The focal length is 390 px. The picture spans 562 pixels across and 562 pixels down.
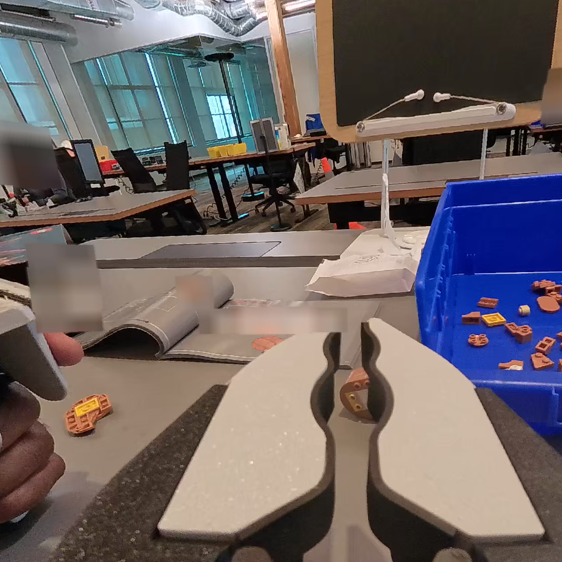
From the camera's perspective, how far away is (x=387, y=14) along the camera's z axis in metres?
0.572

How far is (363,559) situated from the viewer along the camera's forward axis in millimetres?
157

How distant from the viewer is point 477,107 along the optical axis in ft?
1.636

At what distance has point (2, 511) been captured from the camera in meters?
0.206

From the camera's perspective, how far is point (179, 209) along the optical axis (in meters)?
3.184

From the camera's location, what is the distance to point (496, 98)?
49.7 cm

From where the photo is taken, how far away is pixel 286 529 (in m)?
0.062

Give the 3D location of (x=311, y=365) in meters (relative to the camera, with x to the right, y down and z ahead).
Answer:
(0.009, 0.023, 0.100)

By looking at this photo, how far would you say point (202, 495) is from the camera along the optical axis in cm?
6.7

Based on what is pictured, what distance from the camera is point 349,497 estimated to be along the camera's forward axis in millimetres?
192
